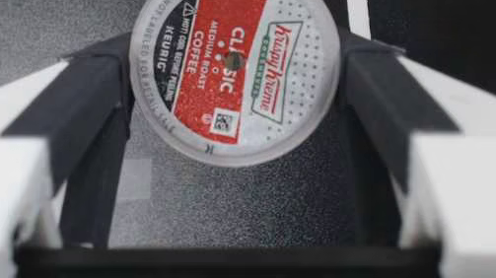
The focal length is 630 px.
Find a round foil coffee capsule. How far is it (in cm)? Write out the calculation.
Pixel: (236, 43)
Opposite edges: (130, 61), (339, 61)
Span in pixels = 339 - 130 = 209 px
True span: about 3.7 cm
Distance = focal length * true span / span in pixels = 630 * 3.7 / 209 = 11.2 cm
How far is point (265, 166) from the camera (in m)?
0.267
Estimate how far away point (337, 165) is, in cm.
26.2
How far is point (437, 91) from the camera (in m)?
0.082
